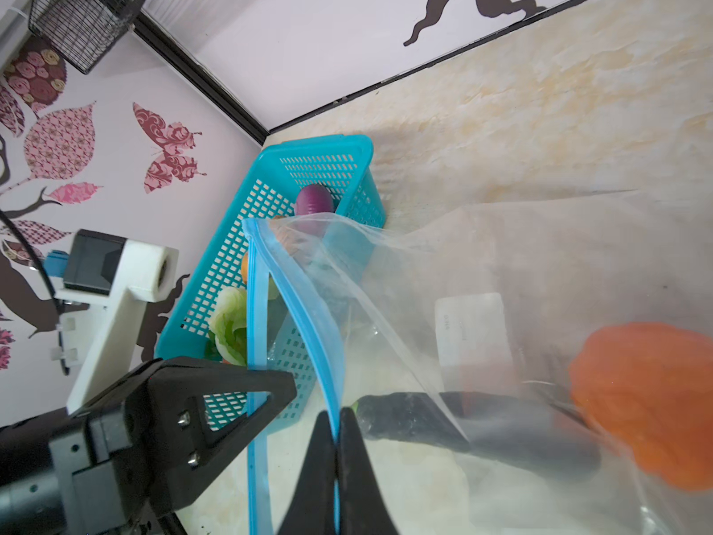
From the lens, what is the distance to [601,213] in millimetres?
265

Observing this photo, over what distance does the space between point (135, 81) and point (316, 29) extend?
40.1cm

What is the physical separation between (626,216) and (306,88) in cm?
59.6

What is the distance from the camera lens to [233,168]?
0.761 metres

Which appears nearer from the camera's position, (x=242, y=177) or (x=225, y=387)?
(x=225, y=387)

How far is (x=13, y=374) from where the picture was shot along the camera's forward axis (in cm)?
48.3

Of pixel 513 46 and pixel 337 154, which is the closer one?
pixel 337 154

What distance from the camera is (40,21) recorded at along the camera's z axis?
444 mm

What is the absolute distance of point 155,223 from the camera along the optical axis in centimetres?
63.3

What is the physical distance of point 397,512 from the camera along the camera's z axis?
10.47 inches

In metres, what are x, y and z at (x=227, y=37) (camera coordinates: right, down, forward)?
(-0.263, -0.441, 0.575)

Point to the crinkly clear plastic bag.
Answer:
(498, 259)

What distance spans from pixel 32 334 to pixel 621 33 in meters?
0.927

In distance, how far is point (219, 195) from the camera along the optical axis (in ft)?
2.418

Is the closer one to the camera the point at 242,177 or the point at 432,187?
the point at 432,187

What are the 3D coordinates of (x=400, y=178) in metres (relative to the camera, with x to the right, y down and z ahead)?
(0.059, -0.118, 0.419)

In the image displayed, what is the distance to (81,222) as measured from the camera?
1.761 feet

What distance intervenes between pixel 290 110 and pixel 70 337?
0.677m
